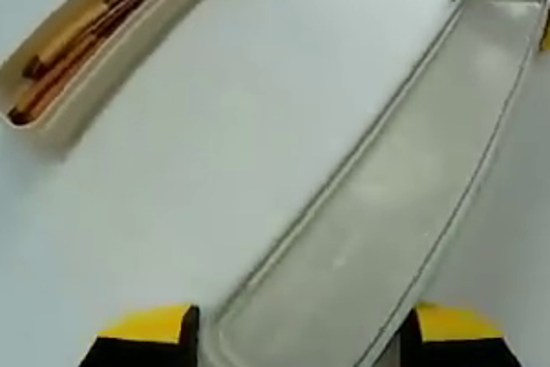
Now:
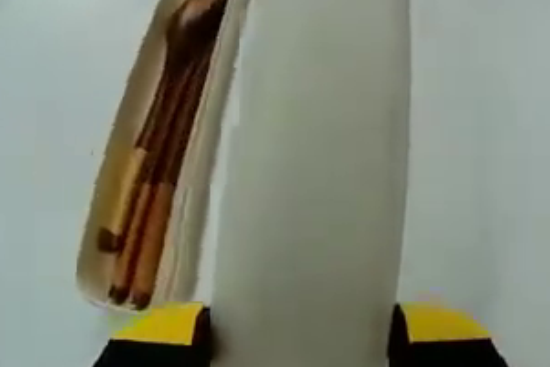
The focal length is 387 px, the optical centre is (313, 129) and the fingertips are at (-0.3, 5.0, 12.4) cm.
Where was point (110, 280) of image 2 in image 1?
[17, 100]
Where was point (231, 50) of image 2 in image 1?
out of view
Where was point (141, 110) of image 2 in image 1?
out of view
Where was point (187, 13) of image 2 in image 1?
out of view
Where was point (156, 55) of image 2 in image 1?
out of view
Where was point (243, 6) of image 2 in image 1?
out of view
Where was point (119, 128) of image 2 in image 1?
out of view
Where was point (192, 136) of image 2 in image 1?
[142, 7]
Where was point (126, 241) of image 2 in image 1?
[48, 73]
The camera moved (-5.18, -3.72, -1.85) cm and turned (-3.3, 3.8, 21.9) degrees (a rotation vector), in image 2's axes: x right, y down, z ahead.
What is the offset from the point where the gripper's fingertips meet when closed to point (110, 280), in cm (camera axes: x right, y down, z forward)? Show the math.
Same point in image 1: (17, 100)
Lens distortion: too large to triangulate
Estimated depth: about 15.4 cm
Right of the camera: about -9.5 cm
Down from the camera: about 7.1 cm
Offset = (right, down, depth) - fingertips = (-9.5, 7.1, 15.4) - (-0.3, 5.0, 12.4) = (-9.2, 2.1, 3.0) cm
Between the fingers? no
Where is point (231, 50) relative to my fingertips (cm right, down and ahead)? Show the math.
Same point in image 1: out of view, so can't triangulate
Estimated depth: about 21.9 cm
Right of the camera: about -4.8 cm
Down from the camera: about -4.6 cm
Offset = (right, down, depth) - fingertips = (-4.8, -4.6, 21.9) - (-0.3, 5.0, 12.4) = (-4.5, -9.6, 9.5) cm
Between the fingers? no
